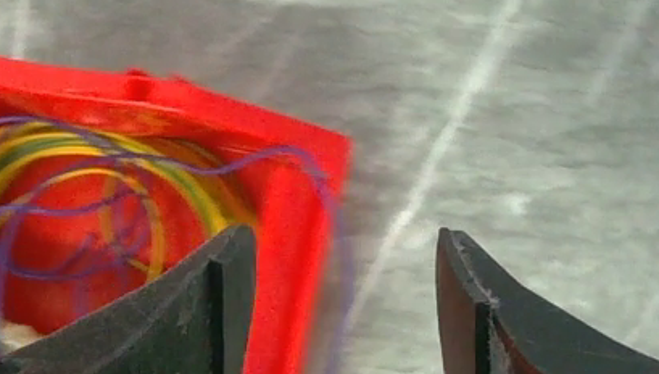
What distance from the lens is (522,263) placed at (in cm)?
26.1

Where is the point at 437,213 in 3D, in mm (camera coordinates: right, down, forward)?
(42, 10, 269)

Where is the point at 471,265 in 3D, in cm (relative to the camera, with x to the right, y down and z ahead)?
(2.4, 1.3, 11.5)

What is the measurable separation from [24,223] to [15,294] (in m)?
0.030

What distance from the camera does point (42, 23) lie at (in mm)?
314

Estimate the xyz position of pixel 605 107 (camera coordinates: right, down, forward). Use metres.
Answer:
(0.104, -0.030, 0.257)

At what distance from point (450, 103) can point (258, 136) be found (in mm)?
84

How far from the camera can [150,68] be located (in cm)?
30.1

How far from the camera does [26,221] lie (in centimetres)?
30.6

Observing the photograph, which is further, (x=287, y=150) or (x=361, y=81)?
(x=361, y=81)

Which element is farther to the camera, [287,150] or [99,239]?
[99,239]

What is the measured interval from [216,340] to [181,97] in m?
0.114

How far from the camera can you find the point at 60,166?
0.303 meters

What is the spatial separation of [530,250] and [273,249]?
0.319 feet

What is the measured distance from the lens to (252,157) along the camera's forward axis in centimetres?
27.7

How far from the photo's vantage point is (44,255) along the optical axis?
0.996 ft

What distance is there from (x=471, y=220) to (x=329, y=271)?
0.194 ft

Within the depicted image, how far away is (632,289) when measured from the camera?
25.1cm

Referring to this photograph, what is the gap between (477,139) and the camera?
267 mm

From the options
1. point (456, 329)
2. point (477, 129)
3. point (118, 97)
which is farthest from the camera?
point (477, 129)

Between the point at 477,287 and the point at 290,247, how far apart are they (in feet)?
0.464

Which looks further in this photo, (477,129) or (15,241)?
(15,241)

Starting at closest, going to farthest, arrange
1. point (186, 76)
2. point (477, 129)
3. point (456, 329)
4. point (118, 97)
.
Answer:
point (456, 329) < point (118, 97) < point (477, 129) < point (186, 76)
